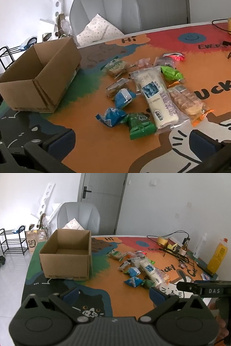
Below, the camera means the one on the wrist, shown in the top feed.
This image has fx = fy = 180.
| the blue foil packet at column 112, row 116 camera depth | 31.0 cm |
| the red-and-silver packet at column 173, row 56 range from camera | 45.2 cm |
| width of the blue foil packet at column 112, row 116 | 3.8 cm |
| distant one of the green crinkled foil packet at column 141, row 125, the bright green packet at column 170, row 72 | the bright green packet |
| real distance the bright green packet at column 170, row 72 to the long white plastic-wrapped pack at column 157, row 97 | 9.1 cm |
